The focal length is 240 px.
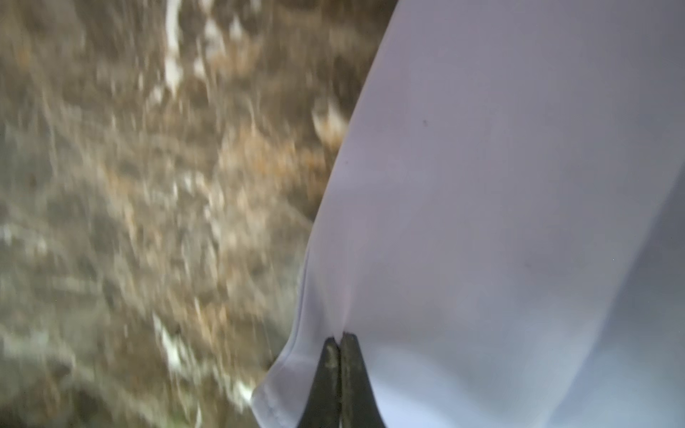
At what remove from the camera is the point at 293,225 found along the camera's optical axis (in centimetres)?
10.1

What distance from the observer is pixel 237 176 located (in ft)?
0.333

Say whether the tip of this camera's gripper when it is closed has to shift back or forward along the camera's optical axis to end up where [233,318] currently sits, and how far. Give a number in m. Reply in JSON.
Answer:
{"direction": "forward", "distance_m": 0.019}

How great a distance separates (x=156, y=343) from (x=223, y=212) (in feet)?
0.263

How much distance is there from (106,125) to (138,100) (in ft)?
0.069

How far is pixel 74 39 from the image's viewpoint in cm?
10.4

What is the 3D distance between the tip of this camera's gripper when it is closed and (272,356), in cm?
4.0

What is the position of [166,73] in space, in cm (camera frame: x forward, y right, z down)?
(9.9, -7.2, -5.4)

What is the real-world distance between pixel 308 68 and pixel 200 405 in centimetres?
16.3

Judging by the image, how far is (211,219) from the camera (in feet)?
0.352

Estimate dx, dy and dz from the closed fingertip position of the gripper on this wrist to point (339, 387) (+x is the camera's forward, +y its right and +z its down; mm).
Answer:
(-27, -1, -4)

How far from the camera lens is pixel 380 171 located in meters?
0.093

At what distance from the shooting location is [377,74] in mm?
86

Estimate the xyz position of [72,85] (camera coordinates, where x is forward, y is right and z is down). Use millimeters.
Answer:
(108, -120, -54)

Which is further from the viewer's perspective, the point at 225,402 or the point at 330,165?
the point at 225,402

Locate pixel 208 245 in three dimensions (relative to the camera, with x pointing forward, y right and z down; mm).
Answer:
(110, -60, 14)

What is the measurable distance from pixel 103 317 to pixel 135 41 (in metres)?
0.129

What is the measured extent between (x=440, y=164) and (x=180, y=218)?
114 mm

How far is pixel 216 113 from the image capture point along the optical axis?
0.323 feet

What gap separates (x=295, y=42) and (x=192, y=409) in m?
0.173

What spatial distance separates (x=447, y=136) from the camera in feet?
0.287

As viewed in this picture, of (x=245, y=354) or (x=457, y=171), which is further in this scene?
(x=245, y=354)

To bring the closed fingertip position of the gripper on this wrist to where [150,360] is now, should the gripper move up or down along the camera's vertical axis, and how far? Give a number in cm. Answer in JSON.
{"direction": "down", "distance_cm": 2.3}

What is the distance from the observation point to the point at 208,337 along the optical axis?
0.388 ft

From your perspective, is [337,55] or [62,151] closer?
[337,55]
